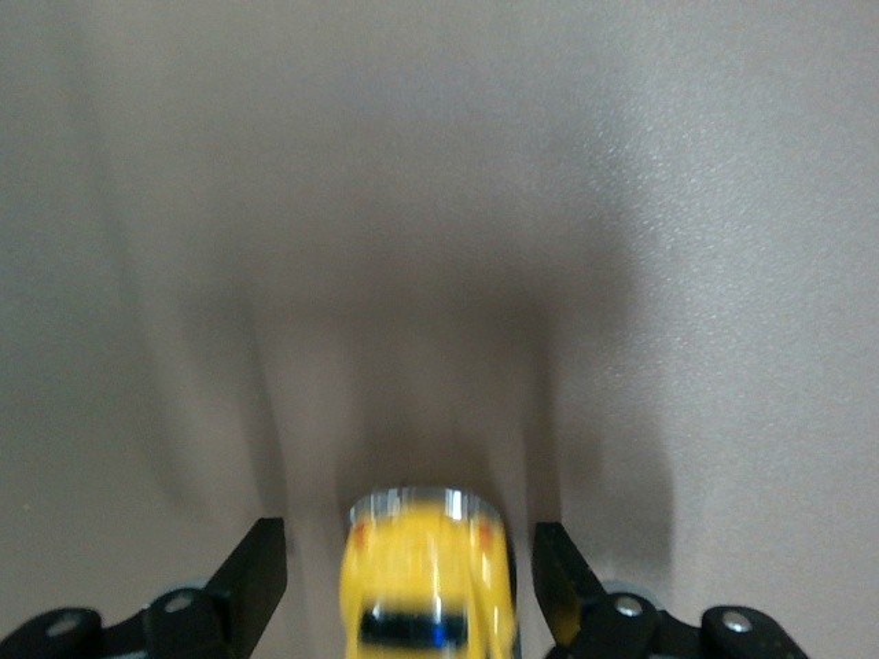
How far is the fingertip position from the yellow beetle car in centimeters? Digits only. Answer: 4.1
